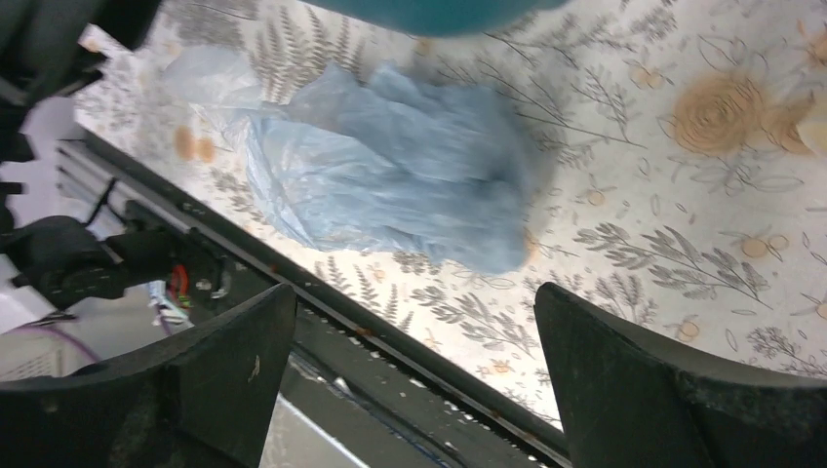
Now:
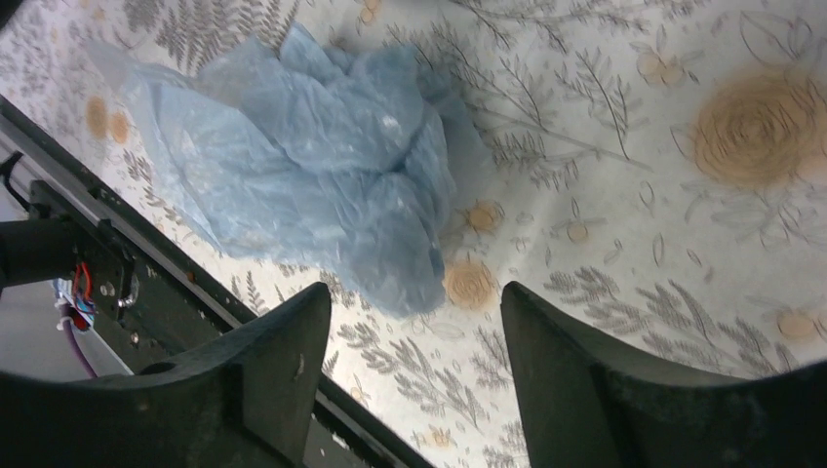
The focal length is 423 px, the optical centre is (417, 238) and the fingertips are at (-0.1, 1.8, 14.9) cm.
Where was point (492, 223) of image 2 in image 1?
[531, 198]
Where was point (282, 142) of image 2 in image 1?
[396, 159]
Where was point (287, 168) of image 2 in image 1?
[401, 178]
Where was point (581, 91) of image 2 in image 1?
[591, 95]
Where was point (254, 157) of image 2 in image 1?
[371, 172]
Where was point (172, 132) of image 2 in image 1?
[277, 155]
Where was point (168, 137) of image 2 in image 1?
[271, 159]
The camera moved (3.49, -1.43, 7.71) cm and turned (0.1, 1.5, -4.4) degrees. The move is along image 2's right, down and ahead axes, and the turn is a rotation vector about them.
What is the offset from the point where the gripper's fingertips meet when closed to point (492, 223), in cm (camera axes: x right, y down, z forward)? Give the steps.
Match in image 1: (531, 198)
Lens distortion: small
Corrected for the turn = (531, 198) rotated by (-0.1, -1.5, 4.4) degrees = (522, 207)
Shift in x = 522 - 492 = 30 px
Pixels from centre = 522 - 417 = 105 px
Depth = (focal length * move right - pixels from centre * move ahead) / shift = (423 * 3.49 - 105 * 7.71) / 30 = (1476.27 - 809.55) / 30 = 666.72 / 30 = 22.2 cm
Right of the camera = (x - centre x) * depth / focal length = (492 - 417) * 22.2 / 423 = 3.9 cm
Down from the camera = (y - centre y) * depth / focal length = (223 - 238) * 22.2 / 423 = -0.8 cm
Offset = (right, down, depth) - fingertips = (3.9, -0.8, 22.2) - (-0.1, 1.8, 14.9) = (4.0, -2.6, 7.3) cm
Is that point where the fingertips would close? no
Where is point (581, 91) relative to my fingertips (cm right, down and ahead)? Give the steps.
Match in image 1: (591, 95)
Lens distortion: small
Corrected for the turn = (591, 95) rotated by (-0.1, -1.5, 4.4) degrees = (588, 111)
Shift in y = 111 - 91 = 20 px
Pixels from centre = 111 - 238 = -127 px
Depth = (focal length * move down - pixels from centre * move ahead) / shift = (423 * (-1.43) - (-127) * 7.71) / 20 = (-604.89 - (-979.17)) / 20 = 374.28 / 20 = 18.7 cm
Right of the camera = (x - centre x) * depth / focal length = (581 - 417) * 18.7 / 423 = 7.3 cm
Down from the camera = (y - centre y) * depth / focal length = (91 - 238) * 18.7 / 423 = -6.5 cm
Offset = (right, down, depth) - fingertips = (7.3, -6.5, 18.7) - (-0.1, 1.8, 14.9) = (7.4, -8.3, 3.8) cm
Is that point where the fingertips would close? no
